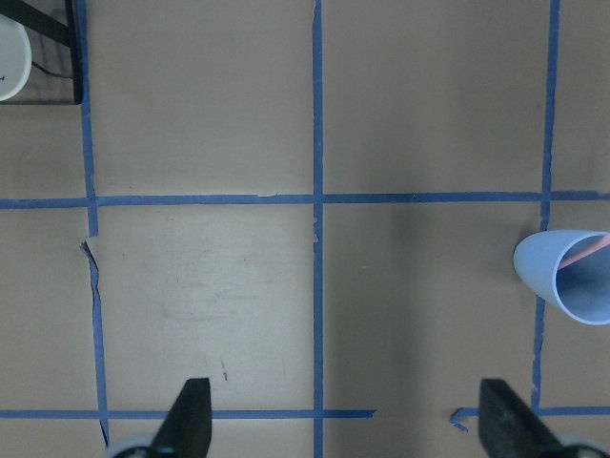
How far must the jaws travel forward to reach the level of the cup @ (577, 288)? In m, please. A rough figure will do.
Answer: Roughly 0.28 metres.
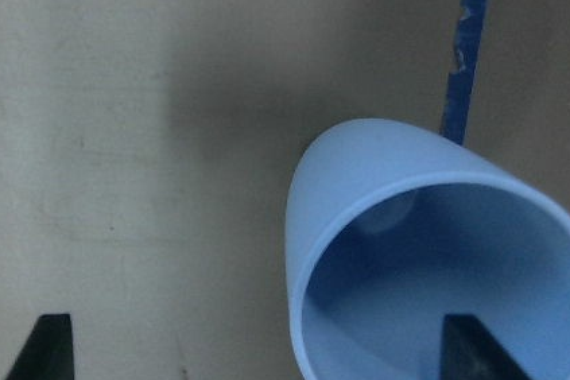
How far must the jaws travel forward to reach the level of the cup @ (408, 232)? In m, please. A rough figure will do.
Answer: Roughly 0.09 metres.
